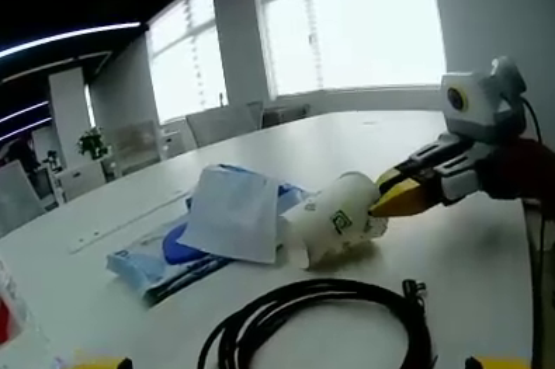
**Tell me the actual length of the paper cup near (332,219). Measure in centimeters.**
About 9.4 cm.

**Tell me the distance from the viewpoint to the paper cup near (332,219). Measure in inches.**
It's 9.8 in away.

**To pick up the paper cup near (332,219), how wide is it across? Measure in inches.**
Looks like 2.1 in.

